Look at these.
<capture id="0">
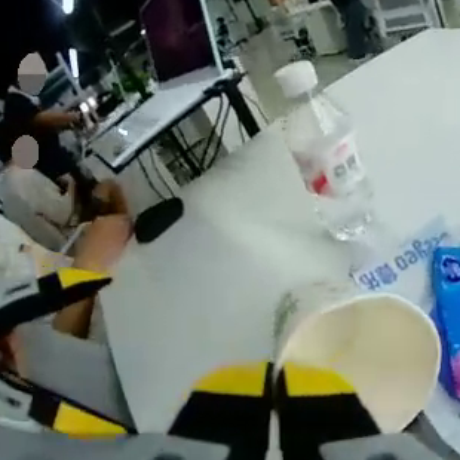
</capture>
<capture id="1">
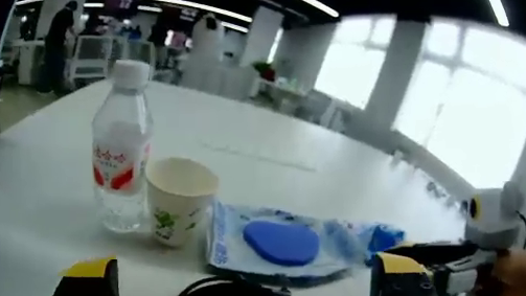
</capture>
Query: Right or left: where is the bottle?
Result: Left
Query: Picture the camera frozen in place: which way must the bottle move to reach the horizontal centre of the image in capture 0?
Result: Left
